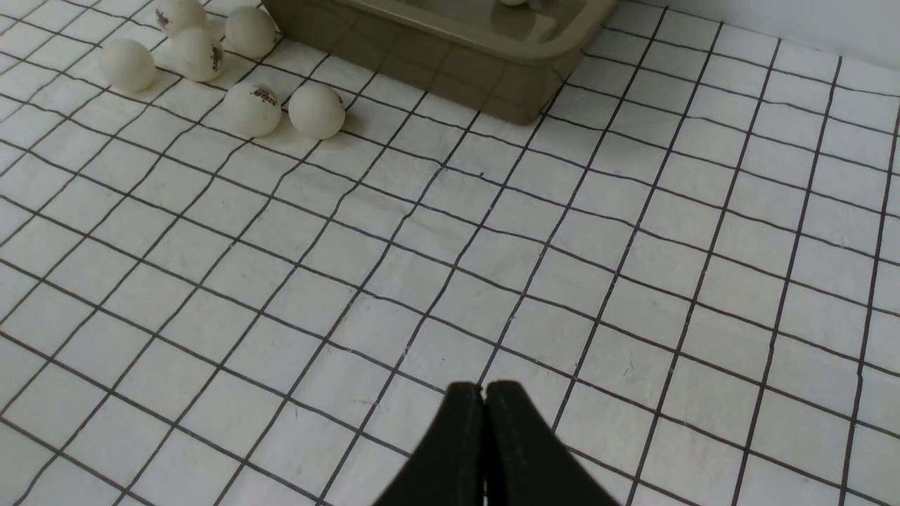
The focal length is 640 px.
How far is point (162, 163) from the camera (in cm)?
48.4
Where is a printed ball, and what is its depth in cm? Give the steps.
Location: (251, 37)
Opposite edges: (226, 32), (275, 32)
Size in pixels = 275 - 226 = 49 px
True size ~ 4.0 cm
Depth = focal length * true size / size in pixels = 640 * 4.0 / 49 = 52.2 cm
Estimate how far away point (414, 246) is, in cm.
43.1
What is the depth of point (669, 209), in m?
0.44
